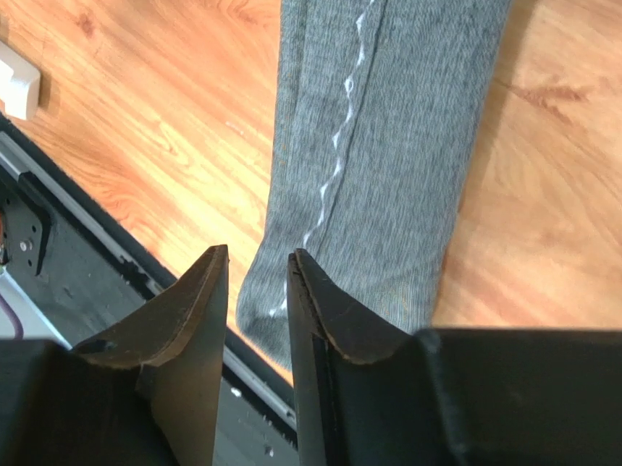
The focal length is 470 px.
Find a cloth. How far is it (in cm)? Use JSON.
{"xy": [396, 9], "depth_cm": 16.5}
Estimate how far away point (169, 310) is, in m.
0.09
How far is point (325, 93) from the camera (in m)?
0.19
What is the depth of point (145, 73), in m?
0.28
